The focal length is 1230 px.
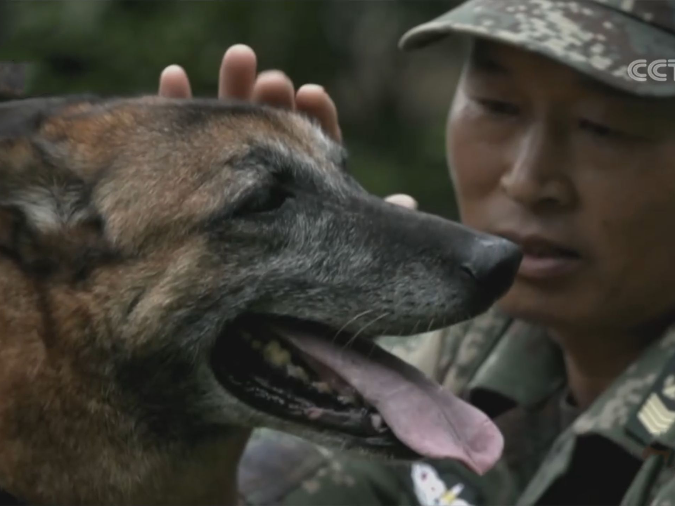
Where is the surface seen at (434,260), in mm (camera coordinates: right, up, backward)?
(196, -16, -2500)

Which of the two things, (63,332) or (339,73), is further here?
(339,73)

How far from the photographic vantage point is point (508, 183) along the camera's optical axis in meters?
2.64

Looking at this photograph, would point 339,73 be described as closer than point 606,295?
No

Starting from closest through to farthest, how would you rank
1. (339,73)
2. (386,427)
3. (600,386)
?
(386,427), (600,386), (339,73)

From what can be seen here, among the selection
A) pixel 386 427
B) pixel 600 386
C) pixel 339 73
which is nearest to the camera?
pixel 386 427

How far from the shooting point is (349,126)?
20.9 feet

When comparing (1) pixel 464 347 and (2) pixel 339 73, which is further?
(2) pixel 339 73

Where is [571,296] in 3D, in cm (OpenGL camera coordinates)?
(50, -9, -266)

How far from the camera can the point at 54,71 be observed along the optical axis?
497cm

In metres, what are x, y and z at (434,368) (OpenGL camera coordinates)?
(0.24, -0.29, -3.09)

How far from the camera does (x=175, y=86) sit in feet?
9.68

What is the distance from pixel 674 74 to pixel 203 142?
966mm

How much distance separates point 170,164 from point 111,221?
0.17 meters

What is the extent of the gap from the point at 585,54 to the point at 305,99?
0.76m

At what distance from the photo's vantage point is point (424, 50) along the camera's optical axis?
6644 millimetres

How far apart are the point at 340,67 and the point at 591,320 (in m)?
3.73

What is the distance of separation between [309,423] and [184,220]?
48cm

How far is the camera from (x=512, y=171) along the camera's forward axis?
2.65 metres

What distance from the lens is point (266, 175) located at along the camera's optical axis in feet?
8.43

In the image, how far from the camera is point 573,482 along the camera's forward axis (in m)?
2.62

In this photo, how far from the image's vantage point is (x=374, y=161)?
5862mm

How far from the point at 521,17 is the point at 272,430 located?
112 centimetres
